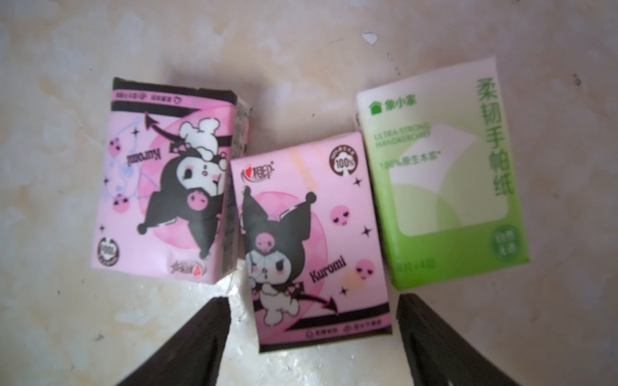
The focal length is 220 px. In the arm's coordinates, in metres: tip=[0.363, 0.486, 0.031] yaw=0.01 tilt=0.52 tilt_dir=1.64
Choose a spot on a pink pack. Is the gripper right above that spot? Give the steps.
Pink pack: at (167, 187)
Spot straight below the gripper: (311, 314)
Gap right in the image ≈ -0.055 m
Gap up in the image ≈ 0.052 m
Image right, in the arm's axes = (cos(yaw), sin(yaw)) = (cos(0.01), sin(0.01)) = (1.000, 0.010)
Image up, in the arm's axes = (-sin(yaw), cos(yaw)) = (-0.010, 1.000)
Move = gap right × image right + gap up × image up = -0.055 × (1.000, 0.010) + 0.052 × (-0.010, 1.000) = (-0.056, 0.051) m
Target = tip + move = (0.363, 0.486) + (-0.056, 0.051) = (0.307, 0.537) m
Length of the move = √((-0.056)² + 0.051²) = 0.076 m
Lined up (within 0.02 m)? 0.076 ≥ 0.02, so no
